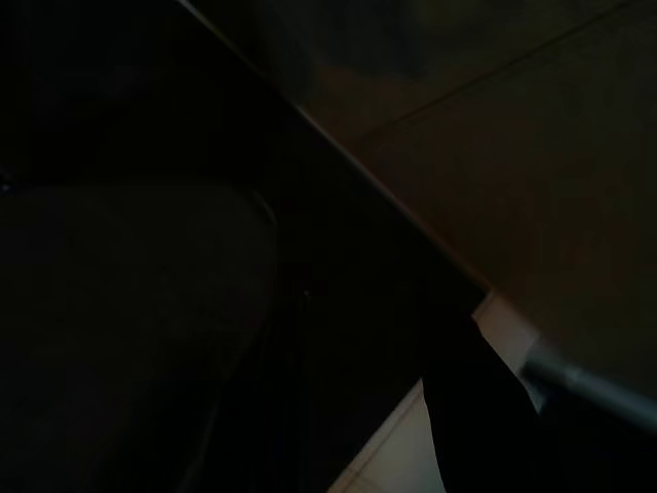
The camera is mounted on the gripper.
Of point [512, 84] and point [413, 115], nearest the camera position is point [512, 84].
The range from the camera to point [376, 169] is 765 millimeters.
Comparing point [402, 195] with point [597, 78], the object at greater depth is point [402, 195].
